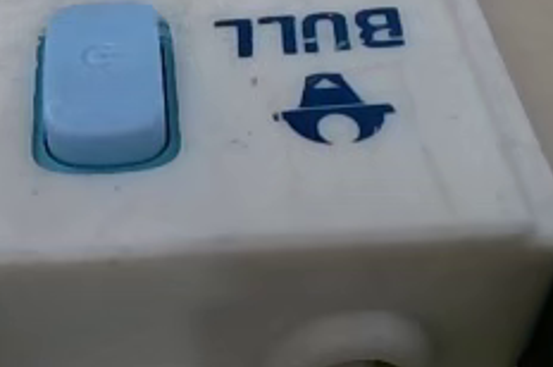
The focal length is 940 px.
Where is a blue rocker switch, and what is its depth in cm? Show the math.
Position in the image: (101, 48)
Edge pixels: (41, 85), (163, 85)
Apparent size = 163 - 41 = 122 px
Physical size ≈ 1.0 cm
Depth = focal length × physical size / apparent size = 940 × 1.0 / 122 = 7.7 cm
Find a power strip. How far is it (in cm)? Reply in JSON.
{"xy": [225, 160], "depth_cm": 7.8}
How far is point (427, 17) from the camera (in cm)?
8.8
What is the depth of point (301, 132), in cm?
7.9
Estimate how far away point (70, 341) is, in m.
0.080
